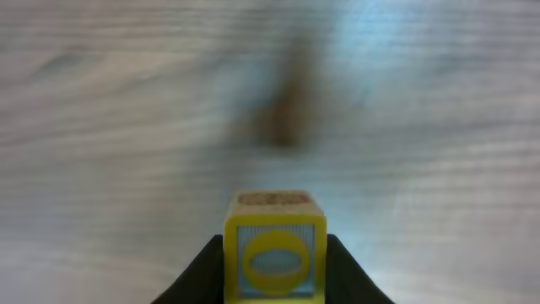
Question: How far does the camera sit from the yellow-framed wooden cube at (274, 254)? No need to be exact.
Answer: 8 centimetres.

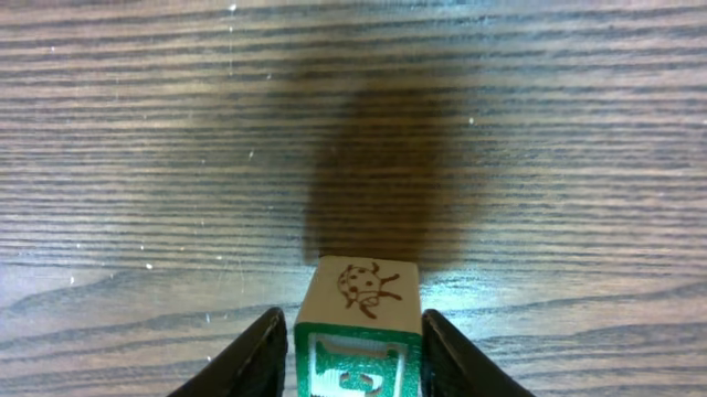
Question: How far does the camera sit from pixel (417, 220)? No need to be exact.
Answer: 10 centimetres.

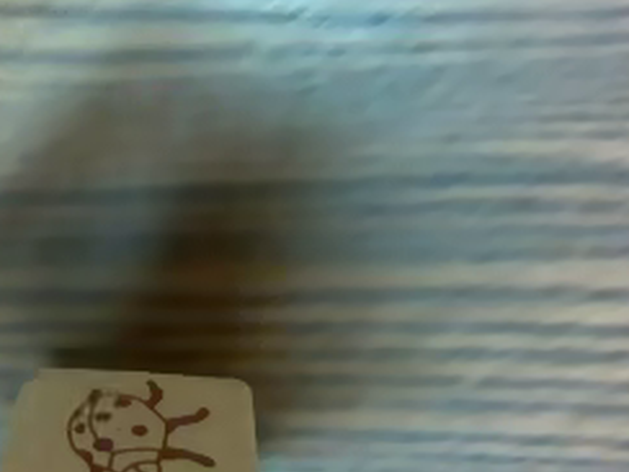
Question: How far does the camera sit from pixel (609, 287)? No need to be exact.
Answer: 13 centimetres.

